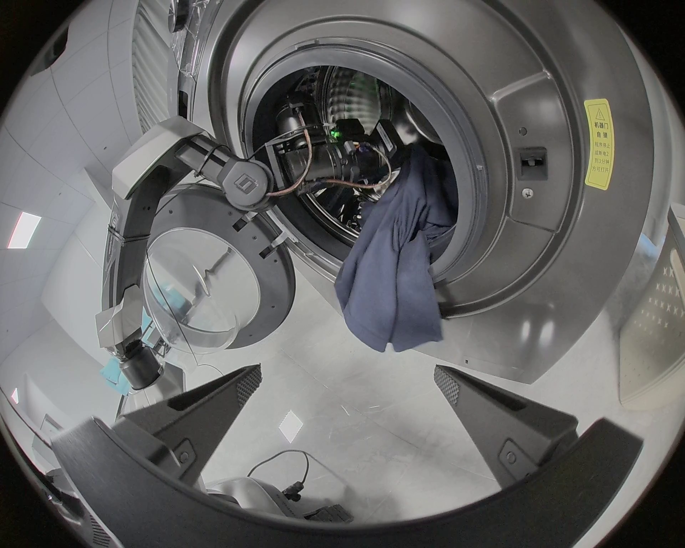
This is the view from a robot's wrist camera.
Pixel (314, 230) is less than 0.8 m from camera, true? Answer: yep
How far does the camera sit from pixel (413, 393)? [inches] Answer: 16.3 in
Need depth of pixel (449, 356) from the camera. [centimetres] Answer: 38.0 cm
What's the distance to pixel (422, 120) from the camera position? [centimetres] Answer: 28.4 cm
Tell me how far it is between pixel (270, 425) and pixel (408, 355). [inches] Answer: 22.2 in
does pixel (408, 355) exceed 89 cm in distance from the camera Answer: nope
